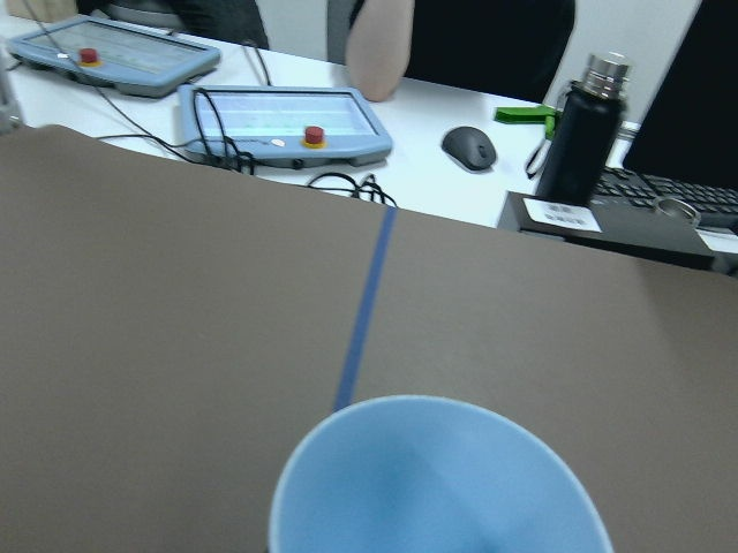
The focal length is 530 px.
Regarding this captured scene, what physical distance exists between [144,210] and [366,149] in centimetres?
37.0

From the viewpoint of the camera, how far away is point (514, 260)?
0.525 metres

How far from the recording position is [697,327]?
0.485m

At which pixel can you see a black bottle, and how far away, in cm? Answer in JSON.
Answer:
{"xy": [582, 126], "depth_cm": 58.2}

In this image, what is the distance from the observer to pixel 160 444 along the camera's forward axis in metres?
0.325

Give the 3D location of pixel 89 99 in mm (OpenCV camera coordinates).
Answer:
(-426, -267, 809)

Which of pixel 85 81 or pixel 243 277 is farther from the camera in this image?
pixel 85 81

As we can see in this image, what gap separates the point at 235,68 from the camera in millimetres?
999

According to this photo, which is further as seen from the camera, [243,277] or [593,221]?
[593,221]

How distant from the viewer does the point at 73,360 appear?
1.199 ft

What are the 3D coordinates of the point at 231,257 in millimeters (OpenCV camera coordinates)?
(-122, -15, 469)

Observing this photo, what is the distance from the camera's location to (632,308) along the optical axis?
49.4 cm

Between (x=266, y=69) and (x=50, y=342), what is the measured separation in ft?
2.504

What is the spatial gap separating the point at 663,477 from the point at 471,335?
166mm

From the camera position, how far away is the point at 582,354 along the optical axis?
0.440 metres

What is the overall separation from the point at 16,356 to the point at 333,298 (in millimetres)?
232

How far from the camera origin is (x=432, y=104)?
1016 millimetres

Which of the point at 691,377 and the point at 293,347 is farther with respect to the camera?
the point at 691,377
